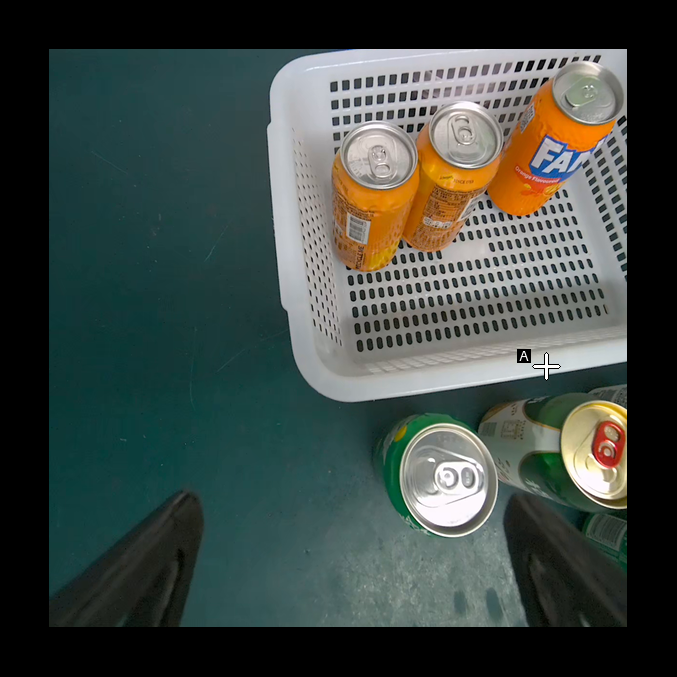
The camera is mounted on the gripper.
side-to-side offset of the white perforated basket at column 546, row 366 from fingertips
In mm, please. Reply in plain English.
Roughly 121 mm to the right.
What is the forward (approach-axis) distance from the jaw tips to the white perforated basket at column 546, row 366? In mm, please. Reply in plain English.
It's 109 mm.
